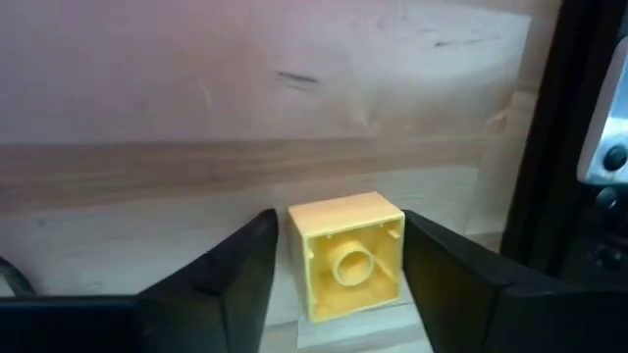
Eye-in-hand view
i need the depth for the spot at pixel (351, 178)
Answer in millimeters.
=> 110 mm.
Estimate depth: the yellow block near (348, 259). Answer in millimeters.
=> 98 mm.
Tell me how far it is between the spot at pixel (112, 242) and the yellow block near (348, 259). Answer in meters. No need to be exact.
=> 0.07 m.
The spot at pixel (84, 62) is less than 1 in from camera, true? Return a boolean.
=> False
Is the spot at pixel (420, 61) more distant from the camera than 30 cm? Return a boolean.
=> False
